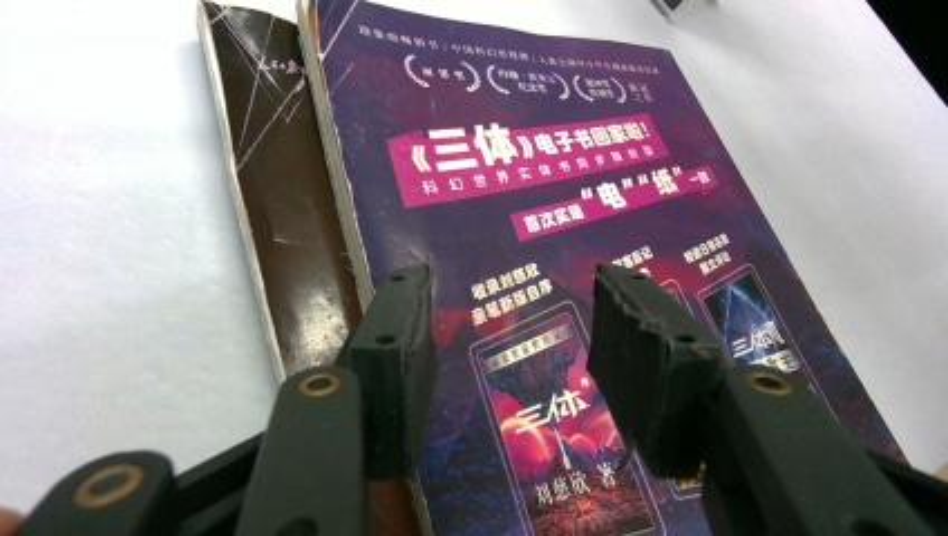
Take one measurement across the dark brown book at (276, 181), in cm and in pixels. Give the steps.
Physical size ≈ 2.7 cm
Endpoints: (232, 191), (326, 170)
Size in pixels = sqrt((326 - 232)^2 + (191 - 170)^2) = 96 px
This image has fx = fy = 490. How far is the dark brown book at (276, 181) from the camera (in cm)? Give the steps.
Distance = focal length * physical size / size in pixels = 490 * 2.7 / 96 = 13.8 cm
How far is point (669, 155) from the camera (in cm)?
20.6
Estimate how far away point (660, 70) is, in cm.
23.2
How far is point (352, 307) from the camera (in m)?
0.132
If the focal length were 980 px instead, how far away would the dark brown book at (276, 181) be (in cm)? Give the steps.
Distance = focal length * physical size / size in pixels = 980 * 2.7 / 96 = 27.6 cm
